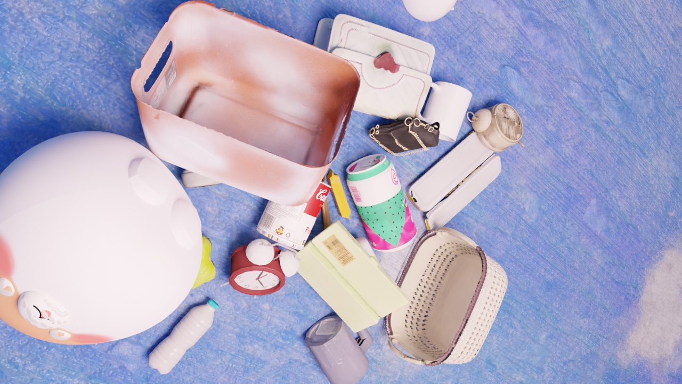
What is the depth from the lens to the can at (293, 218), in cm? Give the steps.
Edge pixels: (324, 182), (292, 248)
True size parallel to the image plane ≈ 12.2 cm
Apparent size = √((324 - 292)² + (248 - 182)²) = 73 px
Focal length ≈ 490 px
Depth = focal length · true size / apparent size = 490 · 12.2 / 73 = 81.9 cm
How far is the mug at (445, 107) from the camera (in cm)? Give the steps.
Edge pixels: (459, 85), (439, 138)
True size parallel to the image plane ≈ 10.4 cm
Apparent size = √((459 - 439)² + (138 - 85)²) = 57 px
Depth = focal length · true size / apparent size = 490 · 10.4 / 57 = 89.4 cm
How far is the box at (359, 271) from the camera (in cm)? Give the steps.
Edge pixels: (313, 237), (386, 315)
True size parallel to the image plane ≈ 18.3 cm
Apparent size = √((386 - 313)² + (315 - 237)²) = 107 px
Depth = focal length · true size / apparent size = 490 · 18.3 / 107 = 83.8 cm
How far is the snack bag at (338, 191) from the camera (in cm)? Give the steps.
Edge pixels: (330, 169), (348, 218)
True size parallel to the image plane ≈ 9.4 cm
Apparent size = √((348 - 330)² + (218 - 169)²) = 52 px
Depth = focal length · true size / apparent size = 490 · 9.4 / 52 = 88.6 cm
